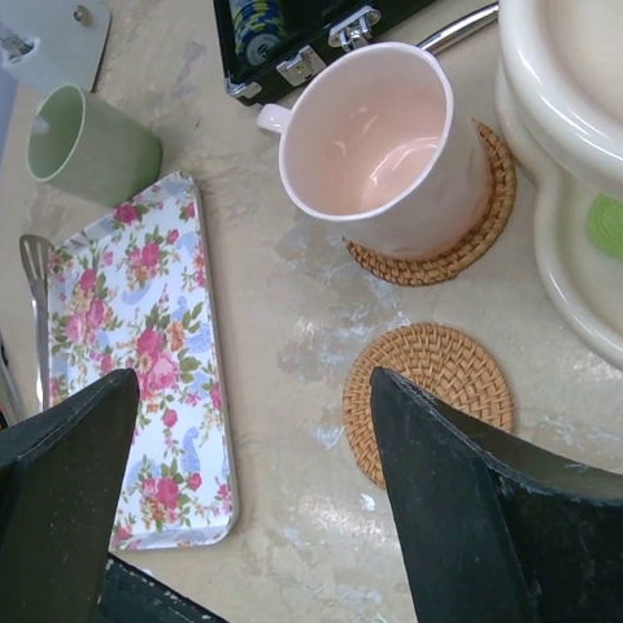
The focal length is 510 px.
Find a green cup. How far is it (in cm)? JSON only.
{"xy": [87, 149], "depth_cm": 41.0}
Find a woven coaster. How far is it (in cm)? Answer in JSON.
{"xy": [443, 360], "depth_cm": 28.6}
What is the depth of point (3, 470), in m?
0.075
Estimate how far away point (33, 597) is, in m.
0.082
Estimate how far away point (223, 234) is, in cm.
41.0
